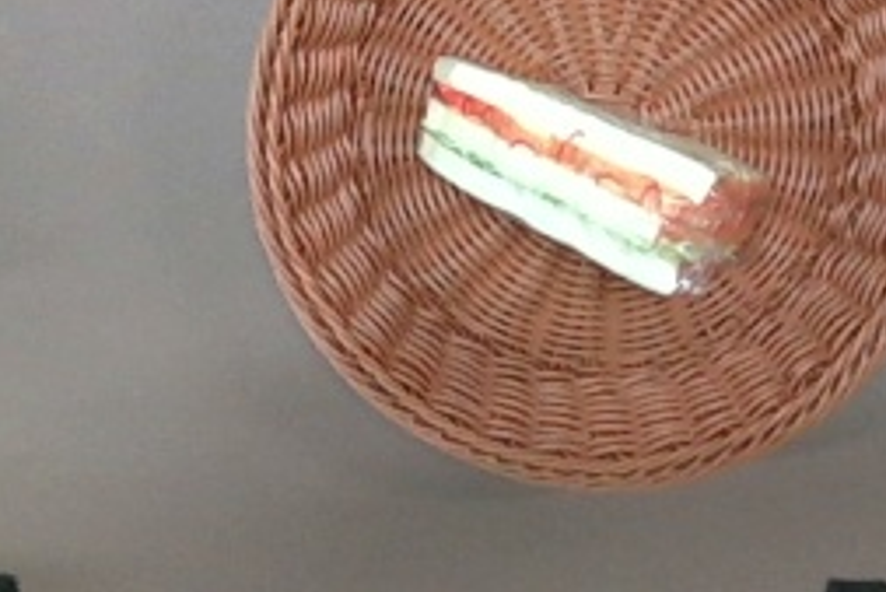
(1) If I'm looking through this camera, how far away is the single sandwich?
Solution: Approx. 51.1 centimeters
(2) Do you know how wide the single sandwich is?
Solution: Approx. 5.3 centimeters
